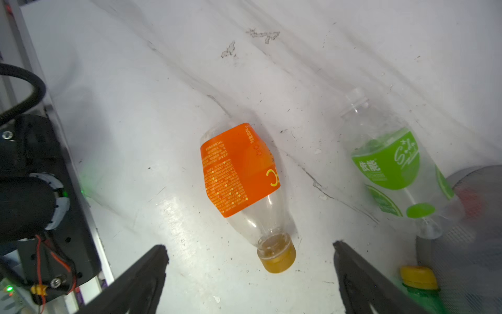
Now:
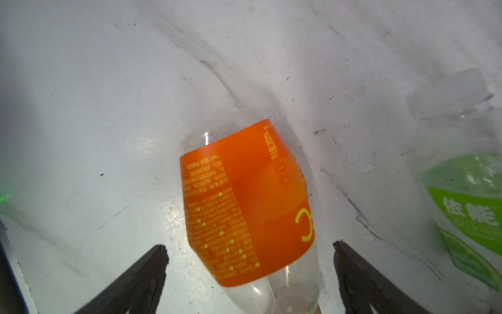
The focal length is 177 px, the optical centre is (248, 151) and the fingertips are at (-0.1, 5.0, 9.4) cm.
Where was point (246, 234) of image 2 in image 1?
[239, 184]
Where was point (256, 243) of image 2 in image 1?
[245, 187]
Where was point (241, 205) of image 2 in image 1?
[235, 168]
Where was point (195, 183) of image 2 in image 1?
[210, 157]
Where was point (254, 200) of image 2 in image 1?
[243, 165]
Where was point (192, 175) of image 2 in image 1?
[209, 153]
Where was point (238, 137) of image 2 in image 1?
[231, 131]
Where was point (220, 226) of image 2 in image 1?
[225, 181]
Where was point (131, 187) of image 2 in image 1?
[167, 174]
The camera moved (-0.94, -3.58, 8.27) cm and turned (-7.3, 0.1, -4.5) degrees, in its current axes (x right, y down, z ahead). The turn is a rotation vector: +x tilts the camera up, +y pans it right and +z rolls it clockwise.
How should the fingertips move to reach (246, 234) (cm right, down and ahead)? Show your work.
In image 1: (239, 184)
Lens distortion: small
Without the rotation = (239, 184) rotated by (7.3, -0.1, 4.5) degrees = (237, 160)
Parallax in y = 160 - 234 = -74 px
Pixels from centre = 160 - 151 = 9 px
Depth = (focal length * move down - pixels from centre * move ahead) / parallax = (177 * (-3.58) - 9 * 8.27) / (-74) = (-633.66 - 74.43) / (-74) = -708.09 / (-74) = 9.6 cm
Right of the camera ~ -0.1 cm
Down from the camera ~ 4.2 cm
Offset = (right, down, depth) - fingertips = (-0.1, 4.2, 9.6) - (-0.1, 5.0, 9.4) = (0.0, -0.8, 0.2) cm
Between the fingers? maybe
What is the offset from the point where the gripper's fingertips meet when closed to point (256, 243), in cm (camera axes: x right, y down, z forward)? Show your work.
In image 1: (245, 187)
Lens distortion: small
Without the rotation = (245, 187) rotated by (7.3, -0.1, 4.5) degrees = (243, 164)
Parallax in y = 164 - 243 = -79 px
Pixels from centre = 164 - 151 = 13 px
Depth = (focal length * move down - pixels from centre * move ahead) / parallax = (177 * (-3.58) - 13 * 8.27) / (-79) = (-633.66 - 107.51) / (-79) = -741.17 / (-79) = 9.4 cm
Right of the camera ~ 0.4 cm
Down from the camera ~ 4.6 cm
Offset = (right, down, depth) - fingertips = (0.4, 4.6, 9.4) - (-0.1, 5.0, 9.4) = (0.5, -0.4, 0.0) cm
Between the fingers? yes
